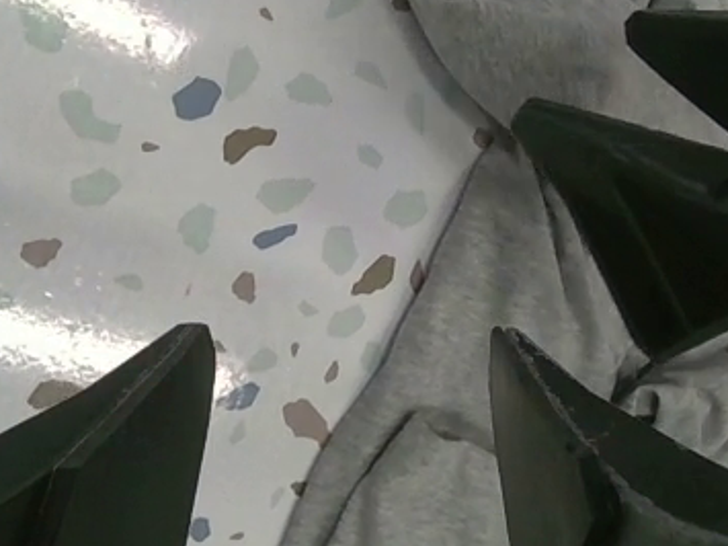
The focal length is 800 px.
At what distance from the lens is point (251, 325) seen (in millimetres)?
278

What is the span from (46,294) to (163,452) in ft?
0.459

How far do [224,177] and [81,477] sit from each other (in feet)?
0.590

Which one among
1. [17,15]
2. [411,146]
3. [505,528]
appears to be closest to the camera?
[17,15]

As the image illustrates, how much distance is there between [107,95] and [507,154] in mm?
150

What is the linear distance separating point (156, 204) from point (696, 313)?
158 mm

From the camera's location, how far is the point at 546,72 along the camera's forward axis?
0.881 ft

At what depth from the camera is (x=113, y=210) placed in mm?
241

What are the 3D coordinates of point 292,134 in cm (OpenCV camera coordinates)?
(-2.4, -4.6, 26.5)

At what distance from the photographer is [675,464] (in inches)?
3.34

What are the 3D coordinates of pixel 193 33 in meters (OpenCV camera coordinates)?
(-0.051, -0.072, 0.238)

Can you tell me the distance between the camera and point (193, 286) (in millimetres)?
262

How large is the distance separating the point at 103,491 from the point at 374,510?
0.770ft

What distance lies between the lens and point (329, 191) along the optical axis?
0.915 feet

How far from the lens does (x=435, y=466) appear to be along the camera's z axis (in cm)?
32.1

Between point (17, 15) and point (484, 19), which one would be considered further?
point (484, 19)

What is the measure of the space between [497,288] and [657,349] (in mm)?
109

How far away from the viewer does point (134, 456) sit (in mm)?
103

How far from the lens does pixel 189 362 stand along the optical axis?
129mm

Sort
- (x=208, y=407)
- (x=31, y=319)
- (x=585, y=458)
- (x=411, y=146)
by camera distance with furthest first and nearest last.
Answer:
(x=411, y=146) > (x=31, y=319) > (x=208, y=407) > (x=585, y=458)

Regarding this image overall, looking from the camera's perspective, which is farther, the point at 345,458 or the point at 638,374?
the point at 638,374

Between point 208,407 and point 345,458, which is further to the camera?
point 345,458

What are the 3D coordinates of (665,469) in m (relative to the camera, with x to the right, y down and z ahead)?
(0.031, 0.020, 0.083)
